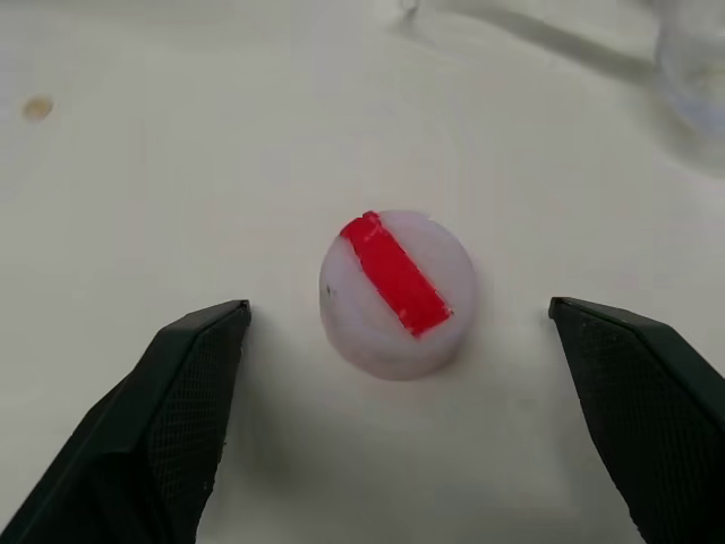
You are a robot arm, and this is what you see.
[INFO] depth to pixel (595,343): 8.3 centimetres
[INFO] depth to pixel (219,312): 8.6 centimetres
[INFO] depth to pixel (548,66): 15.8 centimetres
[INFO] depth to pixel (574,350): 8.9 centimetres
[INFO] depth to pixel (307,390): 10.0 centimetres
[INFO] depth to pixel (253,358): 10.3 centimetres
